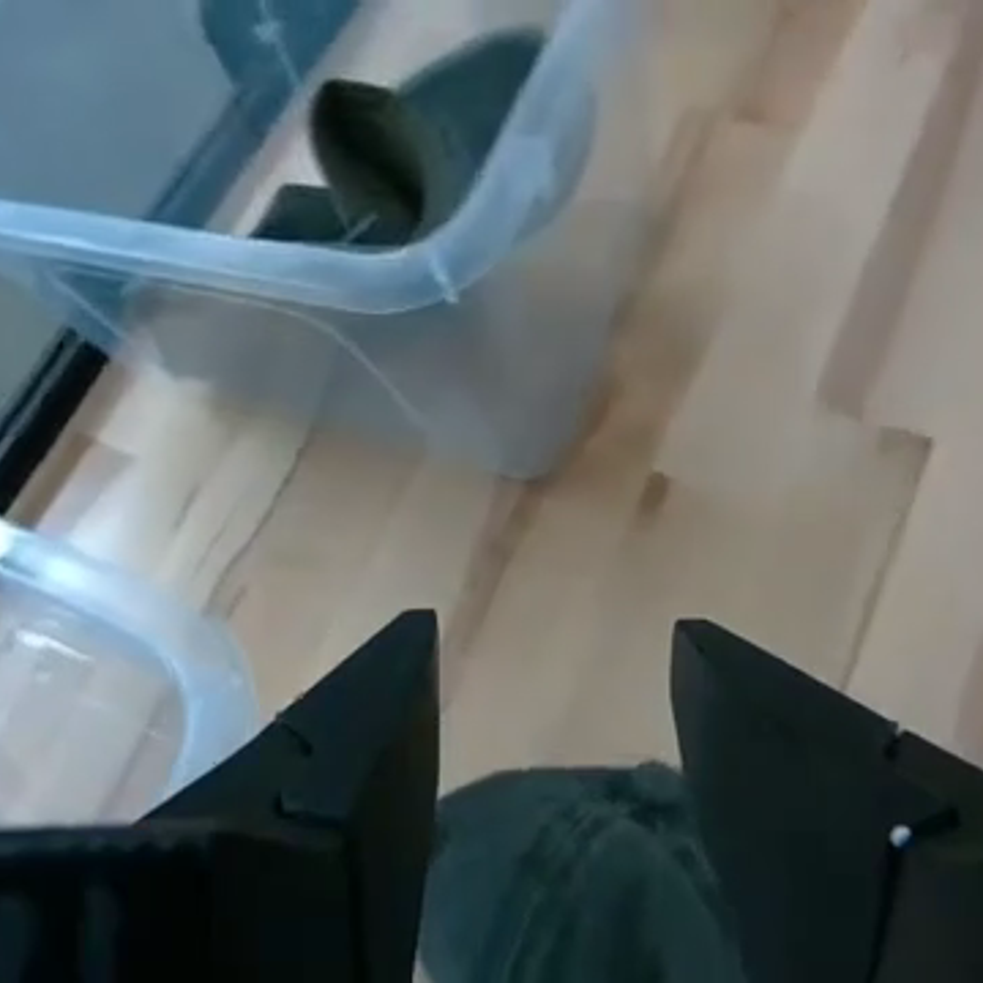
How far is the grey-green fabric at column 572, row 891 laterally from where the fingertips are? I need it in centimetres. Should be 1.0 cm to the right.
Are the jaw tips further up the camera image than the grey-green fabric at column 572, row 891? Yes.
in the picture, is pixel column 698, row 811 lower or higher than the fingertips Pixel column 698, row 811 is lower in the picture.
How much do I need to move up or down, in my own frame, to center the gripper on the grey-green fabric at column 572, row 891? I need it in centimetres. Around 9.9 cm down, I think.
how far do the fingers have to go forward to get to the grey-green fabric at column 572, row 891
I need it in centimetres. 6.4 cm ahead.
